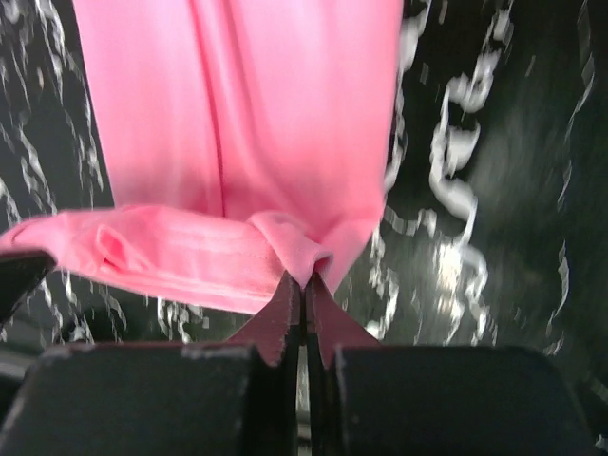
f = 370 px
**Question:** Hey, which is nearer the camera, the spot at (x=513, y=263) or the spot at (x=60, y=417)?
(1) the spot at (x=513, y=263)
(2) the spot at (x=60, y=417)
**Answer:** (2) the spot at (x=60, y=417)

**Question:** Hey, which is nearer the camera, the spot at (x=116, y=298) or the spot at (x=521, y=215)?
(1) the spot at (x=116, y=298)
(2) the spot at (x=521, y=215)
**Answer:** (2) the spot at (x=521, y=215)

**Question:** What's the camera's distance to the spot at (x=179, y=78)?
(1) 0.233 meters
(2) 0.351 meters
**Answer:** (1) 0.233 meters

